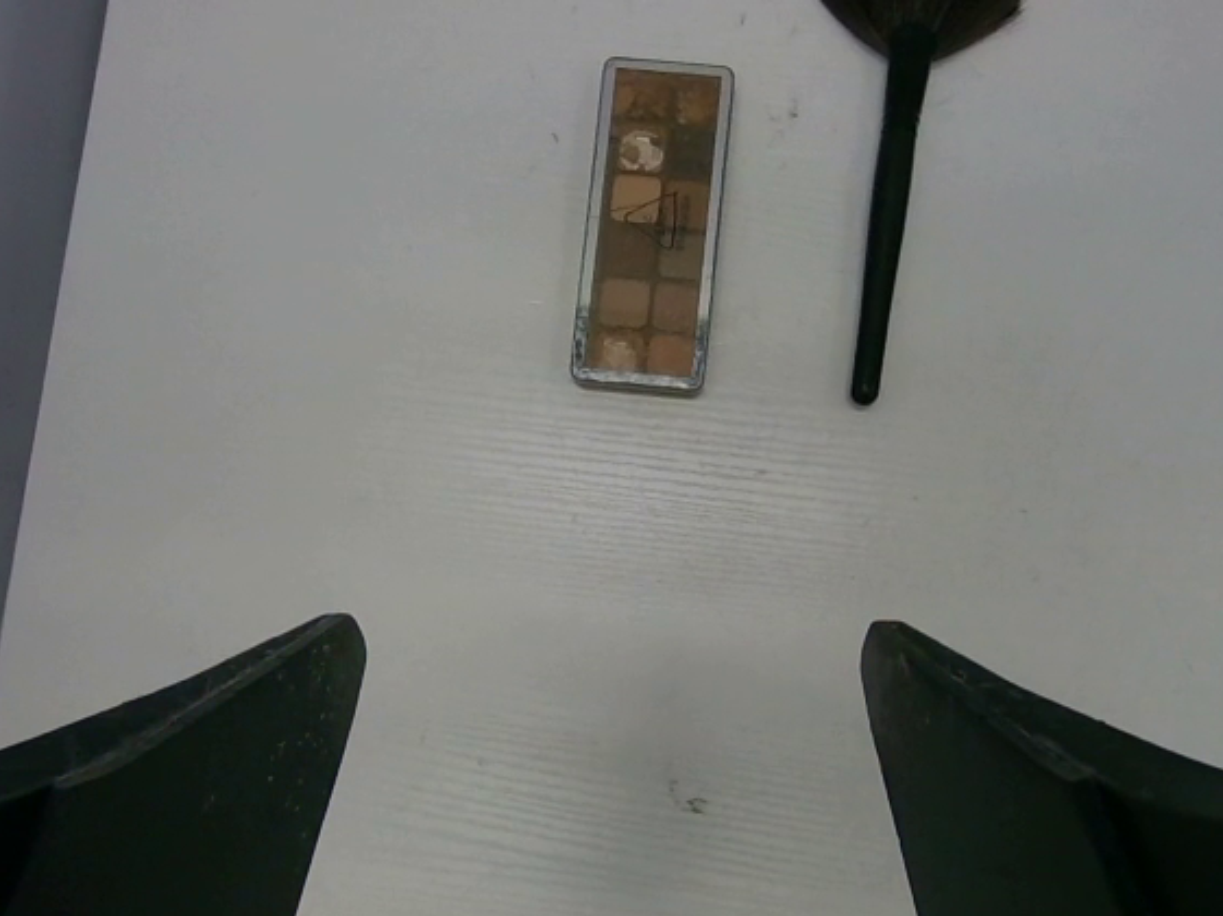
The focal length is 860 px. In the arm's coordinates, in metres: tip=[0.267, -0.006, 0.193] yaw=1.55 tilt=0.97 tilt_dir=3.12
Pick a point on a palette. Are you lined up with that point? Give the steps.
Palette: pixel (652, 223)
Where the gripper would land if lowered straight down: (634, 621)
Gap right in the picture: about 0.008 m
Gap up in the picture: about 0.153 m
Picture right, in the arm's axes = (cos(yaw), sin(yaw)) = (cos(1.55), sin(1.55)) = (0.021, 1.000)
Picture up, in the arm's axes = (-sin(yaw), cos(yaw)) = (-1.000, 0.021)
Move = gap right * picture right + gap up * picture up = 0.008 * (0.021, 1.000) + 0.153 * (-1.000, 0.021) = (-0.153, 0.011) m
Target = tip + move = (0.267, -0.006) + (-0.153, 0.011) = (0.114, 0.005) m
Distance to move = sqrt((-0.153)^2 + 0.011^2) = 0.153 m
Lined up (within 0.02 m)? 0.153 >= 0.02, so no
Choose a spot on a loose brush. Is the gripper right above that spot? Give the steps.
Loose brush: pixel (888, 219)
Where the gripper would land if lowered straight down: (634, 621)
Gap right in the picture: about 0.098 m
Gap up in the picture: about 0.153 m
Picture right, in the arm's axes = (cos(yaw), sin(yaw)) = (cos(1.55), sin(1.55)) = (0.021, 1.000)
Picture up, in the arm's axes = (-sin(yaw), cos(yaw)) = (-1.000, 0.021)
Move = gap right * picture right + gap up * picture up = 0.098 * (0.021, 1.000) + 0.153 * (-1.000, 0.021) = (-0.151, 0.101) m
Target = tip + move = (0.267, -0.006) + (-0.151, 0.101) = (0.116, 0.095) m
Distance to move = sqrt((-0.151)^2 + 0.101^2) = 0.182 m
Lined up (within 0.02 m)? 0.182 >= 0.02, so no
